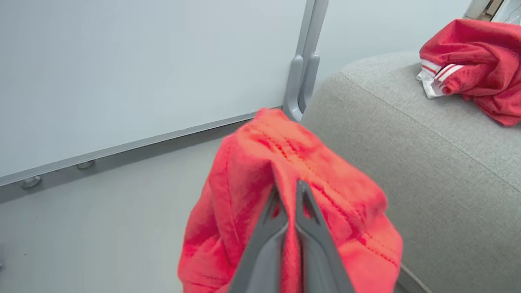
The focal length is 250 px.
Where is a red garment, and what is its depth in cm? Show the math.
Location: (512, 76)
Edge pixels: (490, 115), (502, 23)
Size in pixels = √((502 − 490)² + (115 − 23)²) = 93 px
Actual size ≈ 12.6 cm
Distance from the camera = focal length × actual size / size in pixels = 250 × 12.6 / 93 = 33.9 cm
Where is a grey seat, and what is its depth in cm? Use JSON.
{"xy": [496, 191], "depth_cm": 31.4}
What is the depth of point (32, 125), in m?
0.414
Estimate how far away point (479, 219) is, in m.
0.324
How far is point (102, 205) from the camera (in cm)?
52.0
